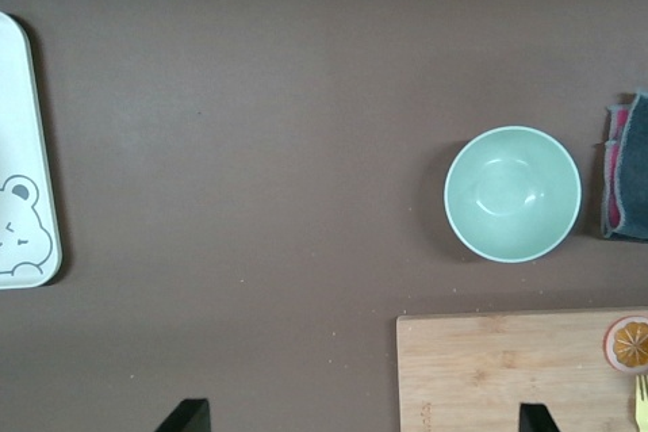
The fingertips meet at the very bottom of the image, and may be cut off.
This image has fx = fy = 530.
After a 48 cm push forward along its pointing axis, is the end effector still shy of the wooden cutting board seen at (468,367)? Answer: No.
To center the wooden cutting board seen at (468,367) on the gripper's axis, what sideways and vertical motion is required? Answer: To line the gripper up with the wooden cutting board seen at (468,367) in its own frame, it should move 7.9 cm right and 12.4 cm down.
